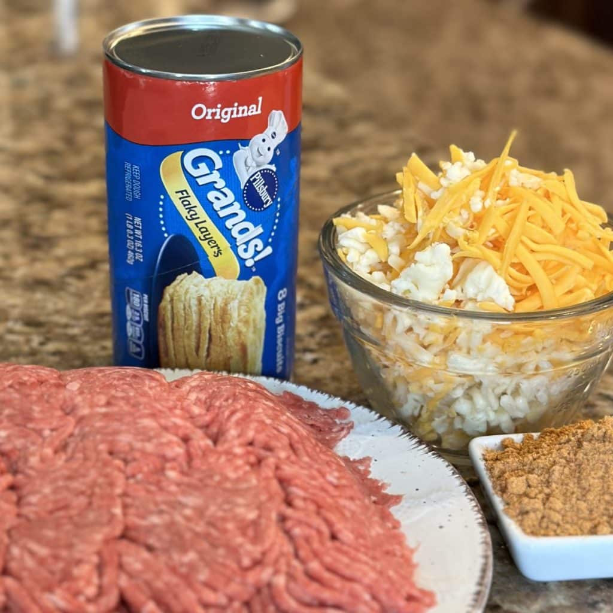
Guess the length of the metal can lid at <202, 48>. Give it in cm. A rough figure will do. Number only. 7
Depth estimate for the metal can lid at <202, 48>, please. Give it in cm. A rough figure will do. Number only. 56
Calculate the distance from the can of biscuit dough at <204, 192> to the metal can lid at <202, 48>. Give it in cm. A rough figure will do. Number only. 6
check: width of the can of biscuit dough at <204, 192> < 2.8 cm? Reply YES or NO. NO.
